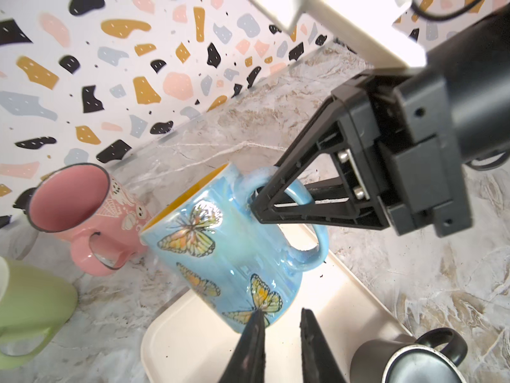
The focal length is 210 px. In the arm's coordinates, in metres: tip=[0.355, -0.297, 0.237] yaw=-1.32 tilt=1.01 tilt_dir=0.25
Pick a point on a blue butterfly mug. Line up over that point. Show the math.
Blue butterfly mug: pixel (227, 252)
Where the gripper would land: (282, 337)
Gap right in the image ≈ -0.036 m
Gap up in the image ≈ 0.043 m
Image right, in the arm's axes = (cos(yaw), sin(yaw)) = (cos(-1.32), sin(-1.32)) = (0.248, -0.969)
Image up, in the arm's axes = (-sin(yaw), cos(yaw)) = (0.969, 0.248)
Move = gap right × image right + gap up × image up = -0.036 × (0.248, -0.969) + 0.043 × (0.969, 0.248) = (0.033, 0.046) m
New position = tip + move = (0.355, -0.297) + (0.033, 0.046) = (0.388, -0.251) m
Length of the move = √(0.033² + 0.046²) = 0.057 m
Lined up before the move (within 0.02 m)? 0.057 ≥ 0.02, so no
